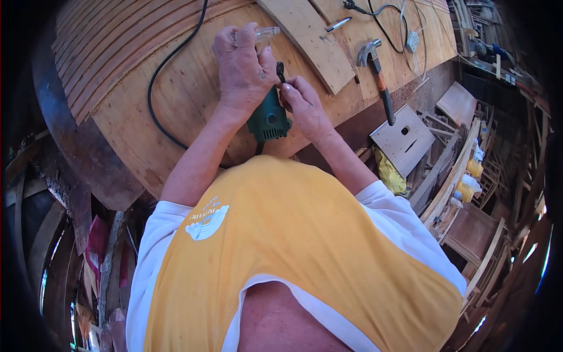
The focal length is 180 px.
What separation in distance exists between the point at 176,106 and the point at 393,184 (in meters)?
1.734

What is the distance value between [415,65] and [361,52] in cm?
42.1

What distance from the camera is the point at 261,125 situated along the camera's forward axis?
0.333 m

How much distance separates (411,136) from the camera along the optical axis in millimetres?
1621

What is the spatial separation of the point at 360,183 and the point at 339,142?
3.43 inches

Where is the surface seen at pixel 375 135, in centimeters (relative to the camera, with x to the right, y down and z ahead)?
(94.4, -42.0, 163.7)

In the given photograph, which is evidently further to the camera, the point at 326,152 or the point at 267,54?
the point at 326,152

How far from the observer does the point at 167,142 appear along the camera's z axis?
0.318 meters

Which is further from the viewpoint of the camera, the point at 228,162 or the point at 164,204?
the point at 228,162

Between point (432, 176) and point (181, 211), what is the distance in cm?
184.1

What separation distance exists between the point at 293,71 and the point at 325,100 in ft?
0.398

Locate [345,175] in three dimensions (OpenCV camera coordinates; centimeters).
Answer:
(12.0, -0.3, 32.9)

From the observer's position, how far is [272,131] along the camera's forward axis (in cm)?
34.3

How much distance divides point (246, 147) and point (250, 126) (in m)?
0.066

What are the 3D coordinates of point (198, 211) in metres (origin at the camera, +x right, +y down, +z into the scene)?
(-0.121, 0.050, 0.238)

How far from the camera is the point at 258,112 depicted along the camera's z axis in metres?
0.322

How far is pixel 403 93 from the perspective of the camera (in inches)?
65.02

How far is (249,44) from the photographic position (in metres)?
0.204

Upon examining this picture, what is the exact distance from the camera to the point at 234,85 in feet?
0.785

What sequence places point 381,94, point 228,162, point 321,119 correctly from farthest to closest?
point 381,94
point 228,162
point 321,119

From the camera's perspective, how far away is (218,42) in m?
0.205

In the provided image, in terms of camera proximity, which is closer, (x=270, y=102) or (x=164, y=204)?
(x=164, y=204)

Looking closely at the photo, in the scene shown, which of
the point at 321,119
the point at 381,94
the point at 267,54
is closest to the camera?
the point at 267,54
